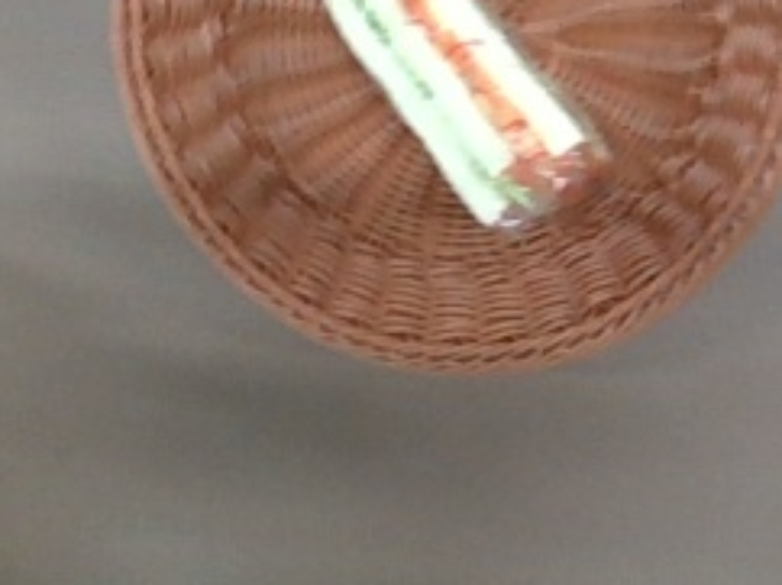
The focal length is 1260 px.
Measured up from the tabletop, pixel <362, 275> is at 2.7 centimetres.
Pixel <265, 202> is 2.5 centimetres above the tabletop.
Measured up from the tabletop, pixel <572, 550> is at 0.0 centimetres.
